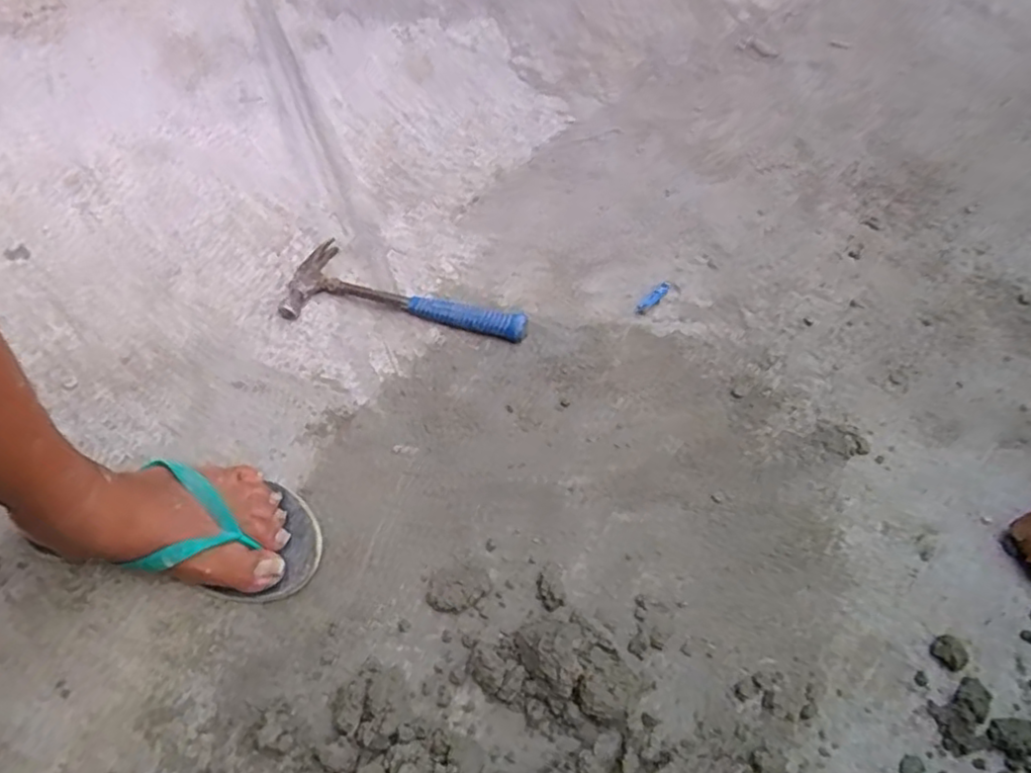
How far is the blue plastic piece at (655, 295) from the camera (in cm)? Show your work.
Edge pixels: (636, 312), (669, 283)
Real size: about 4.7 cm
Apparent size = sqrt((669 - 636)^2 + (312 - 283)^2) = 44 px
Focal length: about 690 px
Distance = focal length * real size / apparent size = 690 * 4.7 / 44 = 73.7 cm
